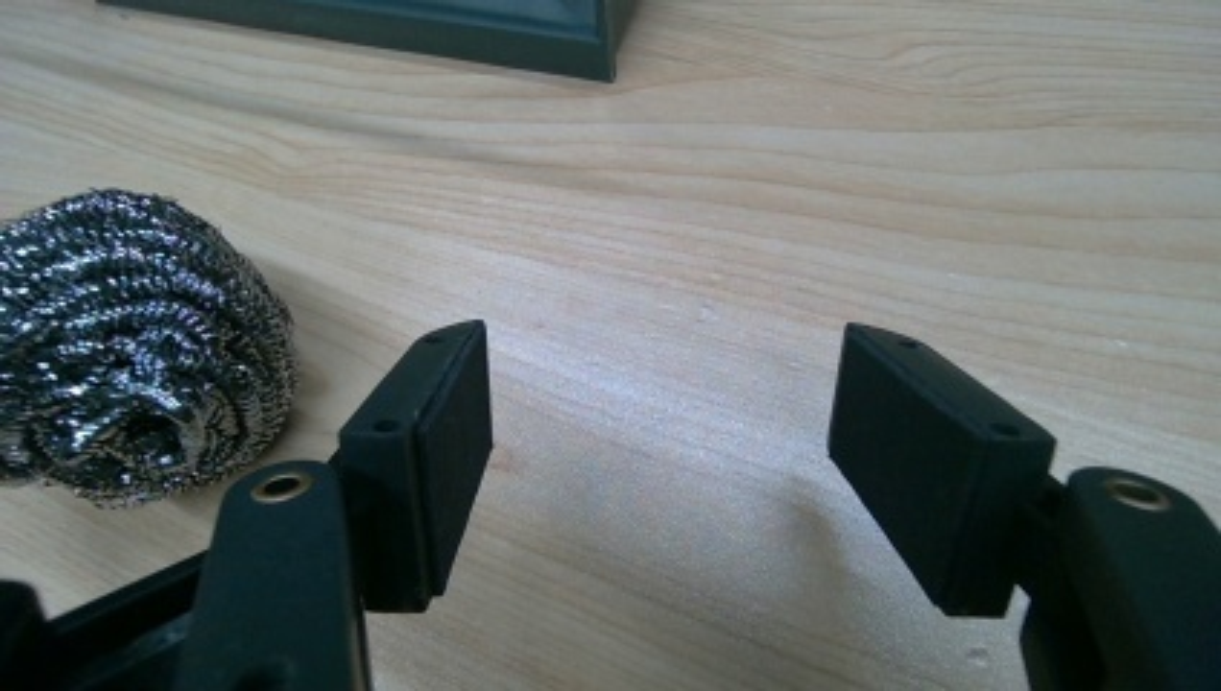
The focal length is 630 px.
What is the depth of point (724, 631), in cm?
10.3
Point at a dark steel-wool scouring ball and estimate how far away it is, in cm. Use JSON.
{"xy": [151, 364], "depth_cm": 9.9}
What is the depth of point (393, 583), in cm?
7.0
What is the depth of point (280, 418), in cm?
12.6
